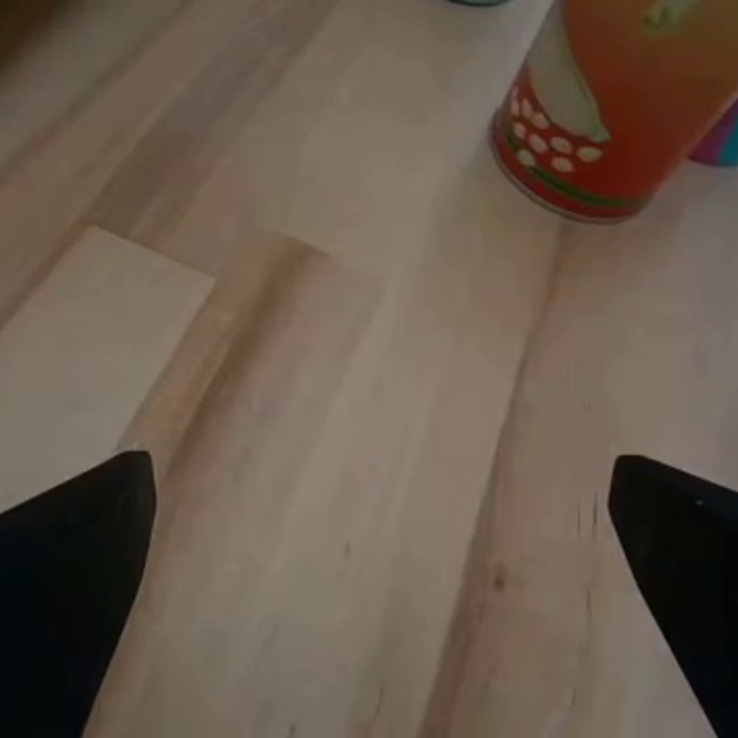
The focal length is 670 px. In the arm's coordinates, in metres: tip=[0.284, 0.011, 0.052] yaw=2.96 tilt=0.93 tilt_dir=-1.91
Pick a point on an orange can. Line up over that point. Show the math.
Orange can: pixel (638, 103)
Going straight down, the gripper lands at: (325, 587)
Gap right in the picture ≈ 0.076 m
Gap up in the picture ≈ 0.120 m
Picture right, in the arm's axes = (cos(yaw), sin(yaw)) = (cos(2.96), sin(2.96)) = (-0.984, 0.181)
Picture up, in the arm's axes = (-sin(yaw), cos(yaw)) = (-0.181, -0.984)
Move = gap right × picture right + gap up × picture up = 0.076 × (-0.984, 0.181) + 0.120 × (-0.181, -0.984) = (-0.097, -0.104) m
Target = tip + move = (0.284, 0.011) + (-0.097, -0.104) = (0.187, -0.093) m
Distance to move = √((-0.097)² + (-0.104)²) = 0.142 m
Lined up before moving (within 0.02 m)? 0.142 ≥ 0.02, so no
